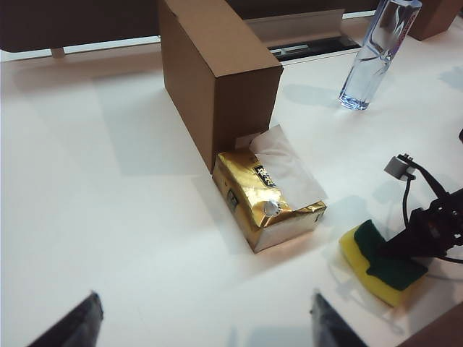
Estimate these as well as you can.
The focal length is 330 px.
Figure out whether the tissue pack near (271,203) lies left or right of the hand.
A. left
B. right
B
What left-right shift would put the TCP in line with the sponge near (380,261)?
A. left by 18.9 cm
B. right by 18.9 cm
B
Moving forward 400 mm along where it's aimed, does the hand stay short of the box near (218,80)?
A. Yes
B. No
B
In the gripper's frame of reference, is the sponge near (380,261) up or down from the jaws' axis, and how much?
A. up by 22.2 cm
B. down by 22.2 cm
B
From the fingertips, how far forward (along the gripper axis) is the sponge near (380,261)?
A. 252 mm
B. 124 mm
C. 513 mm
A
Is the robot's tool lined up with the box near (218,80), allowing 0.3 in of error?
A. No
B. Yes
A
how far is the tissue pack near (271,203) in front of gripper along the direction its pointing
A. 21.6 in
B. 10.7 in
B
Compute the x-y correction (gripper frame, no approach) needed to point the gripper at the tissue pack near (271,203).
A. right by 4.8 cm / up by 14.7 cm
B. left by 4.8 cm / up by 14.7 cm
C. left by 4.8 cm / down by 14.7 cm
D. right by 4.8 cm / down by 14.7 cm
D
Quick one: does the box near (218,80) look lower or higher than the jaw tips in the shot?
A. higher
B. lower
A
